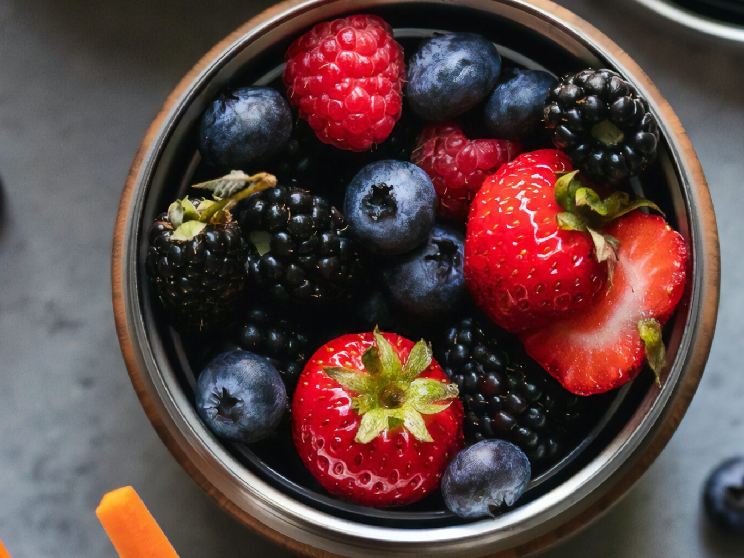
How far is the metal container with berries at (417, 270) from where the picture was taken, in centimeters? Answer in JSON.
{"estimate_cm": 30.3}
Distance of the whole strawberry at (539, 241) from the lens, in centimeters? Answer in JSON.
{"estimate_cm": 29.0}
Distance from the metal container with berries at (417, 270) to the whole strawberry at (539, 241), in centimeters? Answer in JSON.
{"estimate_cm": 2.4}
